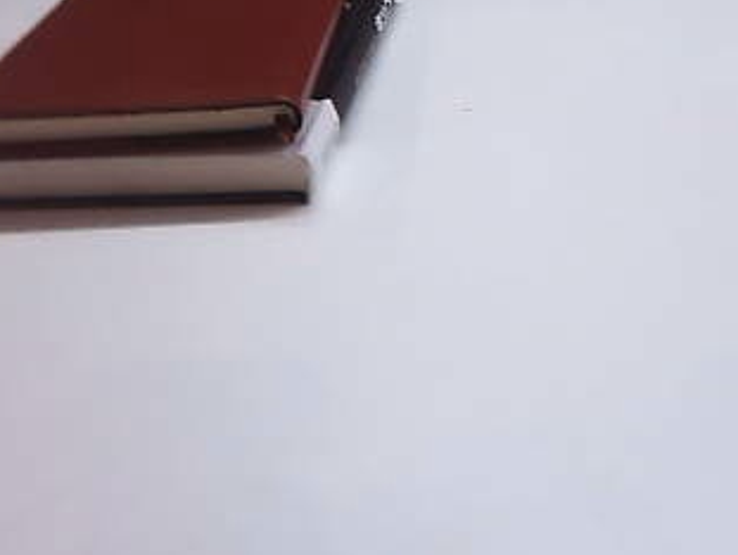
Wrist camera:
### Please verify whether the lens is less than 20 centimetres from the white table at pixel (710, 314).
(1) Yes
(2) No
(2) No

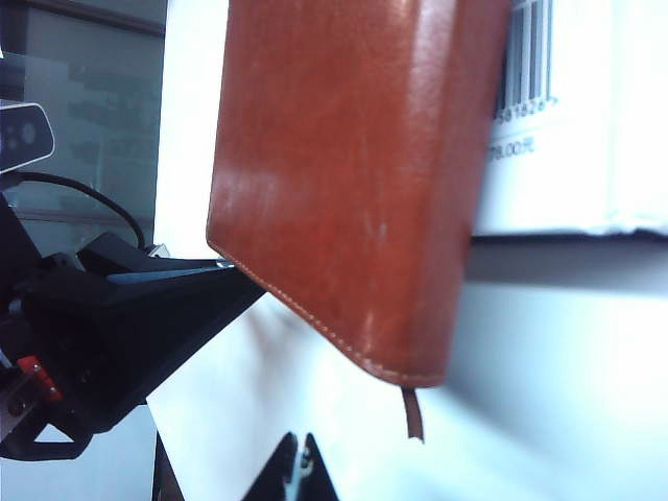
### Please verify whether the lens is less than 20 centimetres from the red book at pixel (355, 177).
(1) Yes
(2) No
(1) Yes

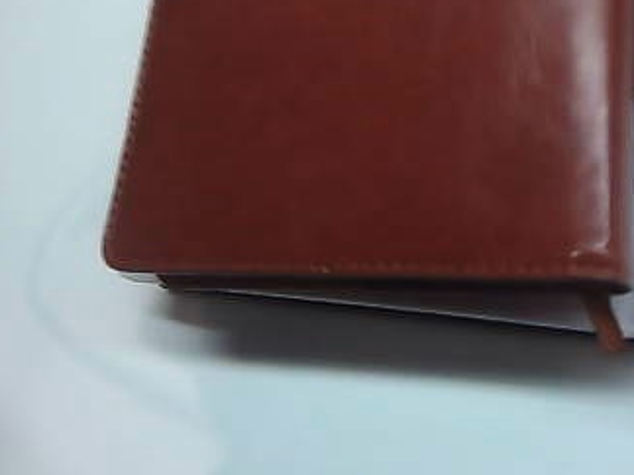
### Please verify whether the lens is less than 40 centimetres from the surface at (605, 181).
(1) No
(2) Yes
(2) Yes

